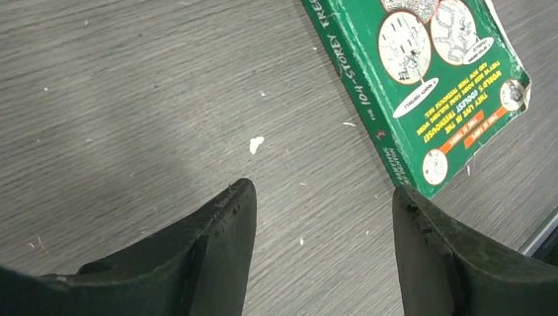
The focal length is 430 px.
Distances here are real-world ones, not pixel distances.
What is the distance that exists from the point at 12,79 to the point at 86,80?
0.026m

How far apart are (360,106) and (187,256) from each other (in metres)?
0.191

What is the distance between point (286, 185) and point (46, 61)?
0.415ft

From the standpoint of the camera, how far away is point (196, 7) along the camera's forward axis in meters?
0.213

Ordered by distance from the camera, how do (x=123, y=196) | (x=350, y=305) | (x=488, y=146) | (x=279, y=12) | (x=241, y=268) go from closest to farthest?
1. (x=241, y=268)
2. (x=123, y=196)
3. (x=279, y=12)
4. (x=350, y=305)
5. (x=488, y=146)

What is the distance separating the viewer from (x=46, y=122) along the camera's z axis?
18.6 cm

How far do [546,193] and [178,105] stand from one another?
0.350m

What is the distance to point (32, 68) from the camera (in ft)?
0.599

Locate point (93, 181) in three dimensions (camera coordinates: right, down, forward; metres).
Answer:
(-0.079, 0.010, 0.195)

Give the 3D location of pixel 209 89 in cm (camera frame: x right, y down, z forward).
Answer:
(-3.4, -3.5, 21.8)

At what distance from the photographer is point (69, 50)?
7.43 inches

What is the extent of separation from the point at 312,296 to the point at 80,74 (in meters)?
0.167

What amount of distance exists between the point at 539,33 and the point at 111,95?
369 millimetres

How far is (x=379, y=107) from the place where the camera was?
0.244m

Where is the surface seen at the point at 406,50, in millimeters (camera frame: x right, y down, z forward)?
(78, -65, 251)

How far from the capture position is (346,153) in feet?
0.853

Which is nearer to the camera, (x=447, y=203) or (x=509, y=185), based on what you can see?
(x=447, y=203)

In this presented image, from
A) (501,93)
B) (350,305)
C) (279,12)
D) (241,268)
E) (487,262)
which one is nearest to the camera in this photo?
(487,262)

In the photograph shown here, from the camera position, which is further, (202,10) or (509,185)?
(509,185)

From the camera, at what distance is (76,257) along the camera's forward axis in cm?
19.2

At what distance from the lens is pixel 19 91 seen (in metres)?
0.181

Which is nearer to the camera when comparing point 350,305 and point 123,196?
point 123,196

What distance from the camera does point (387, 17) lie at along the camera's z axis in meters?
0.243
